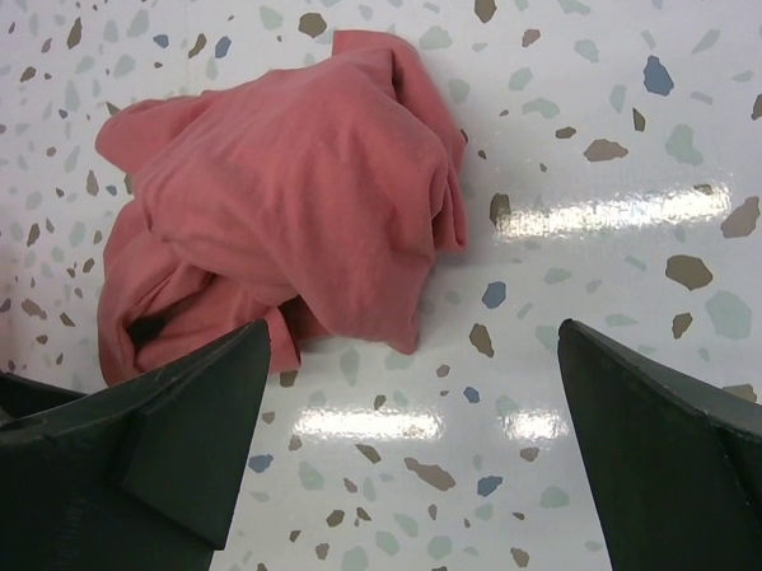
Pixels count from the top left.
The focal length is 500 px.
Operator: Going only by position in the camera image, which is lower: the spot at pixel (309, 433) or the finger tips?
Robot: The spot at pixel (309, 433).
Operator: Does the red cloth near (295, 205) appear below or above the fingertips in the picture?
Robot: Above.
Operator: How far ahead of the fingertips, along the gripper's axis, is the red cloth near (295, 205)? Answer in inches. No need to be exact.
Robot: 3 in.
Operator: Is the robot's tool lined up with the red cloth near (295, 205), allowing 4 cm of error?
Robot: No.
